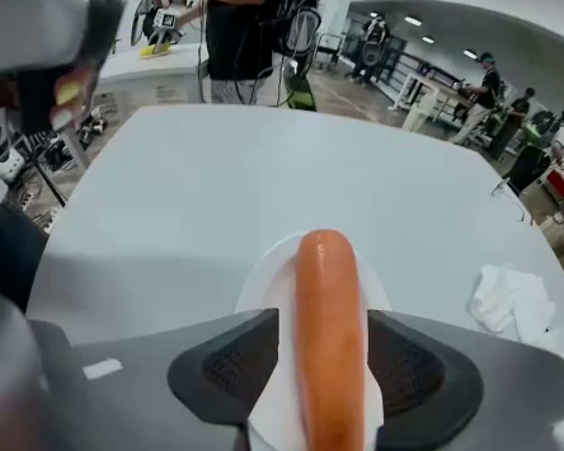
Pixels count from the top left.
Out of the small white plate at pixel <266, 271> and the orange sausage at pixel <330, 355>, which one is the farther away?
The small white plate
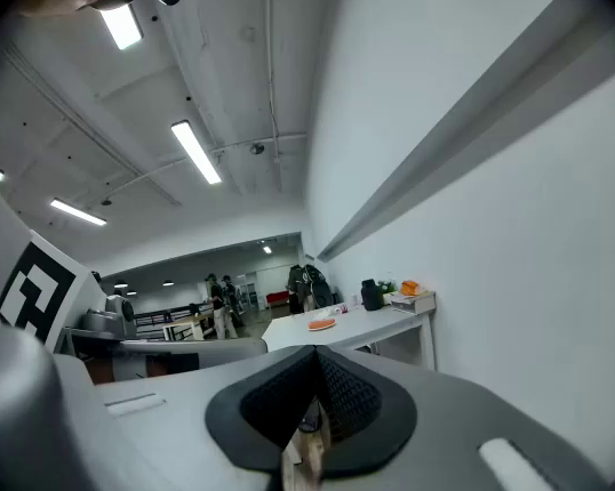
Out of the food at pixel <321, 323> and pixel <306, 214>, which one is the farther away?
Pixel <306, 214>
